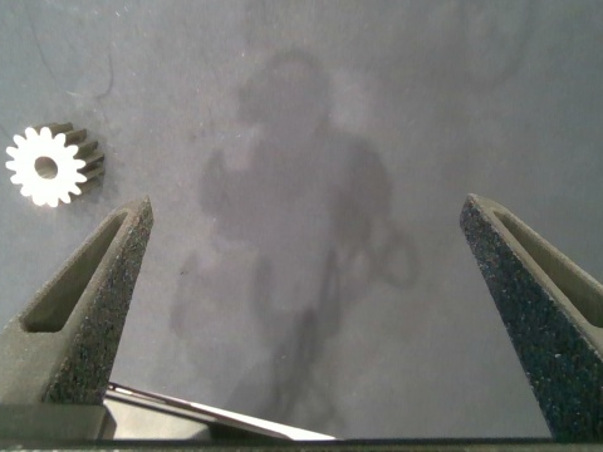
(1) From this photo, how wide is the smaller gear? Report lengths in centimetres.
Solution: About 4.9 centimeters
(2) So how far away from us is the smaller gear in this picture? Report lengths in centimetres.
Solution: About 25.3 centimeters
